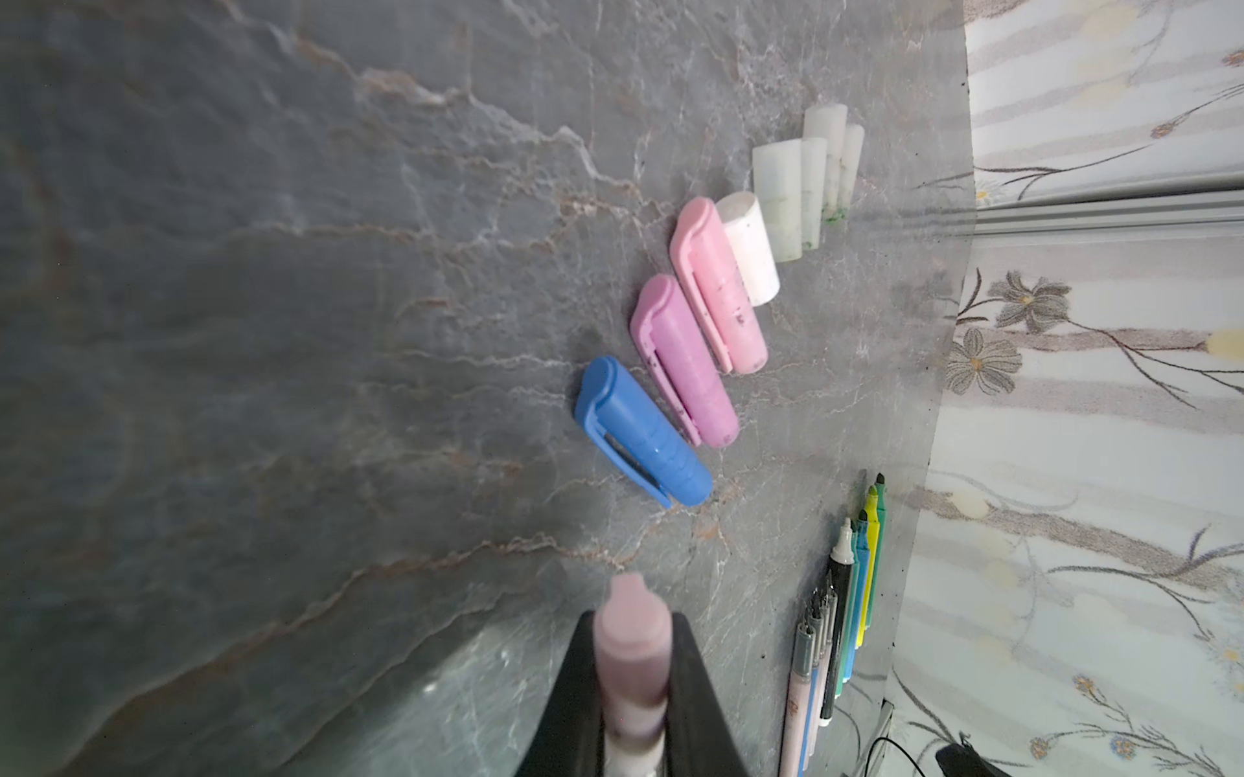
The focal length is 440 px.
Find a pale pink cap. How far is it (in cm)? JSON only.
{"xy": [632, 627], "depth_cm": 7.2}
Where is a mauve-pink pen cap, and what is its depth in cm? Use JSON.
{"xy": [667, 335], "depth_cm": 11.2}
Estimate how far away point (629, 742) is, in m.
0.073
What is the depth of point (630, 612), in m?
0.073
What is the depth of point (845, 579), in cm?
28.3
